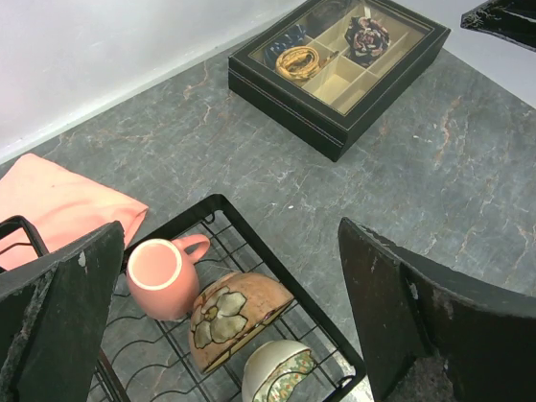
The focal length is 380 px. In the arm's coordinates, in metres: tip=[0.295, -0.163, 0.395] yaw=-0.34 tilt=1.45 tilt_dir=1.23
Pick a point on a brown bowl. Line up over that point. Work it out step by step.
Brown bowl: at (241, 303)
Spot straight below the gripper: (239, 343)
Offset right in the picture ≈ 0.002 m
Offset up in the picture ≈ 0.036 m
Picture right, in the arm's axes = (cos(yaw), sin(yaw)) = (cos(-0.34), sin(-0.34)) = (0.943, -0.333)
Picture up, in the arm's axes = (-sin(yaw), cos(yaw)) = (0.333, 0.943)
Move = offset right × picture right + offset up × picture up = 0.002 × (0.943, -0.333) + 0.036 × (0.333, 0.943) = (0.014, 0.033) m
Target = tip + move = (0.295, -0.163) + (0.014, 0.033) = (0.309, -0.130) m
Distance to move = √(0.014² + 0.033²) = 0.036 m
Lined up before the move (within 0.02 m)? 0.036 ≥ 0.02, so no
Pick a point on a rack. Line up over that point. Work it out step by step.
Rack: at (159, 377)
Spot straight below the gripper: (239, 343)
Offset right in the picture ≈ -0.098 m
Offset up in the picture ≈ -0.019 m
Picture right, in the arm's axes = (cos(yaw), sin(yaw)) = (cos(-0.34), sin(-0.34)) = (0.943, -0.333)
Picture up, in the arm's axes = (-sin(yaw), cos(yaw)) = (0.333, 0.943)
Move = offset right × picture right + offset up × picture up = -0.098 × (0.943, -0.333) + (-0.019) × (0.333, 0.943) = (-0.099, 0.015) m
Target = tip + move = (0.295, -0.163) + (-0.099, 0.015) = (0.196, -0.148) m
Distance to move = √((-0.099)² + 0.015²) = 0.100 m
Lined up before the move (within 0.02 m)? 0.100 ≥ 0.02, so no
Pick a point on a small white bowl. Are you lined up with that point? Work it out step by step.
Small white bowl: at (274, 368)
Spot straight below the gripper: (239, 343)
Offset right in the picture ≈ 0.035 m
Offset up in the picture ≈ -0.018 m
Picture right, in the arm's axes = (cos(yaw), sin(yaw)) = (cos(-0.34), sin(-0.34)) = (0.943, -0.333)
Picture up, in the arm's axes = (-sin(yaw), cos(yaw)) = (0.333, 0.943)
Move = offset right × picture right + offset up × picture up = 0.035 × (0.943, -0.333) + (-0.018) × (0.333, 0.943) = (0.027, -0.029) m
Target = tip + move = (0.295, -0.163) + (0.027, -0.029) = (0.322, -0.192) m
Distance to move = √(0.027² + (-0.029)²) = 0.040 m
Lined up (within 0.02 m)? 0.040 ≥ 0.02, so no
